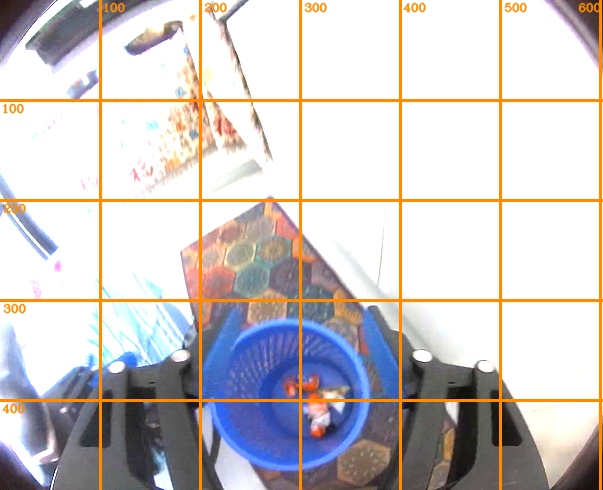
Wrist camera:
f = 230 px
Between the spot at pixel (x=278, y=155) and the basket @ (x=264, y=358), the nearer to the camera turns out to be the basket @ (x=264, y=358).
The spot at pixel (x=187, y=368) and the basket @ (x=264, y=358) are 0.428 m apart.
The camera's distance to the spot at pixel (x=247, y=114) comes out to 0.631 m.
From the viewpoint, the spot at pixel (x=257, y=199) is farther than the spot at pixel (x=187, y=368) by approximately 0.950 m.
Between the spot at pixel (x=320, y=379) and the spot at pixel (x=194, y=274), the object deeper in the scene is the spot at pixel (x=194, y=274).
